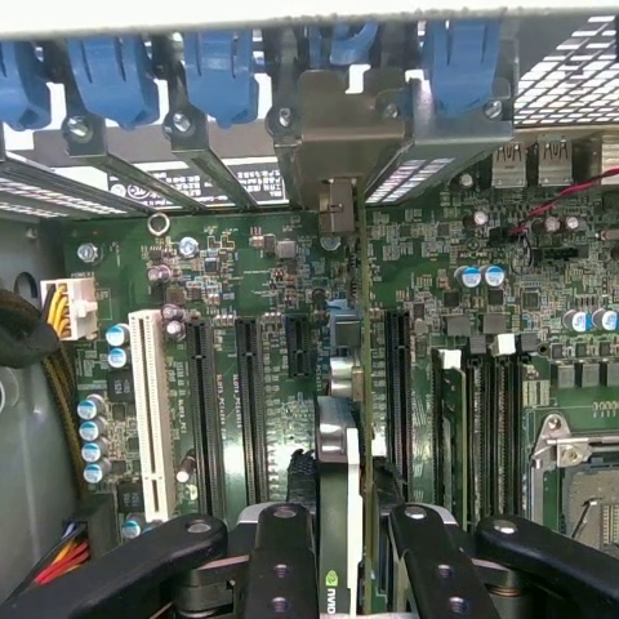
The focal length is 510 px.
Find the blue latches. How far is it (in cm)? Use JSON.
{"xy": [114, 76], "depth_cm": 8.5}
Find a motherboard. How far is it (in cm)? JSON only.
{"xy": [520, 297], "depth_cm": 21.2}
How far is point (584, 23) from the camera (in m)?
0.094
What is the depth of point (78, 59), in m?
0.084
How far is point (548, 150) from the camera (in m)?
0.190
